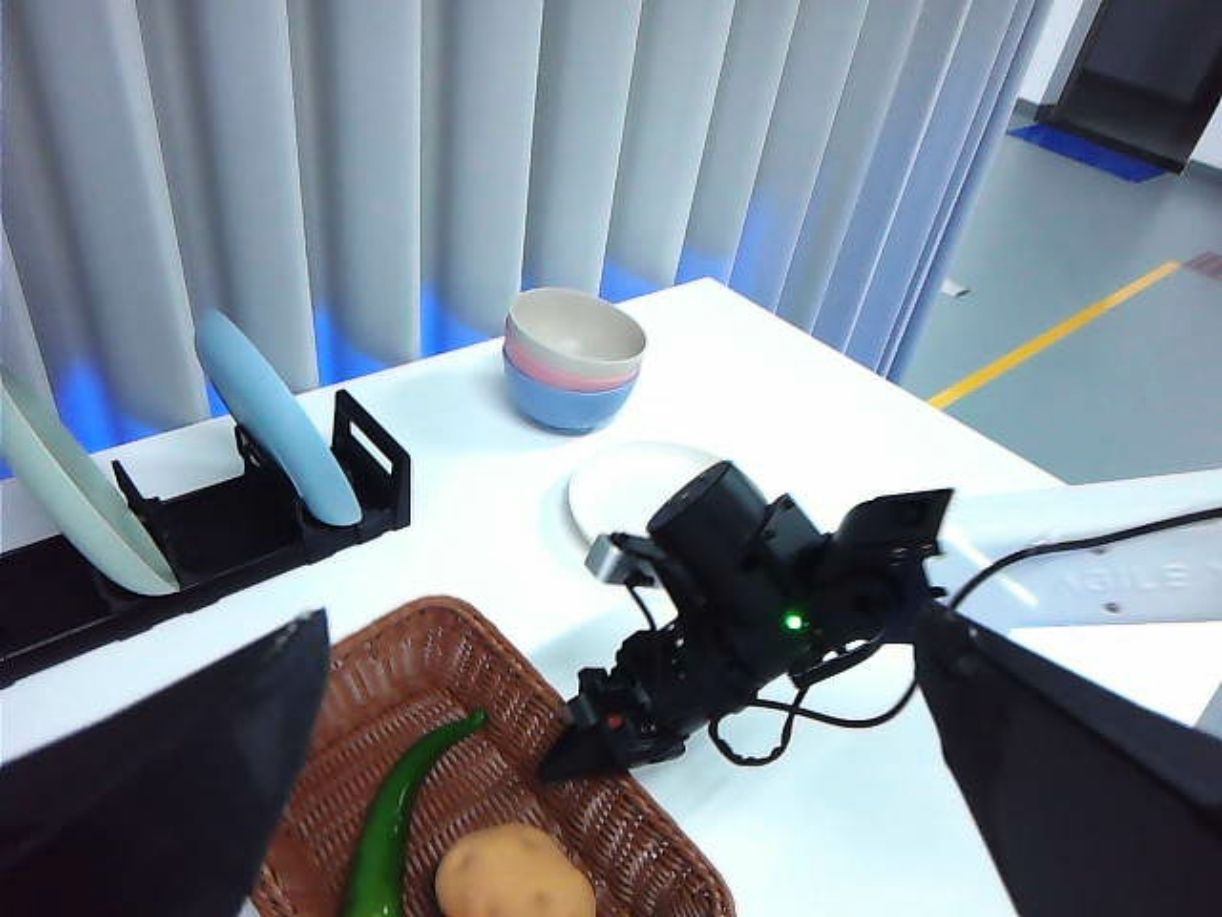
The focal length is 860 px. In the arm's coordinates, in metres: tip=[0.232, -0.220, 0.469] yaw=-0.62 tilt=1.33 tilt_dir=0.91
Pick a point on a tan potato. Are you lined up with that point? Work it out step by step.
Tan potato: pixel (506, 870)
Going straight down, the gripper lands: below the image
Error right in the image ≈ -0.007 m
Error up in the image ≈ 0.168 m
Image right, in the arm's axes = (cos(yaw), sin(yaw)) = (cos(-0.62), sin(-0.62)) = (0.814, -0.581)
Image up, in the arm's axes = (-sin(yaw), cos(yaw)) = (0.581, 0.814)
Move = error right × image right + error up × image up = -0.007 × (0.814, -0.581) + 0.168 × (0.581, 0.814) = (0.092, 0.141) m
Goal = tip + move = (0.232, -0.220) + (0.092, 0.141) = (0.324, -0.079) m
Length of the move = √(0.092² + 0.141²) = 0.168 m
Lined up (within 0.02 m)? 0.168 ≥ 0.02, so no
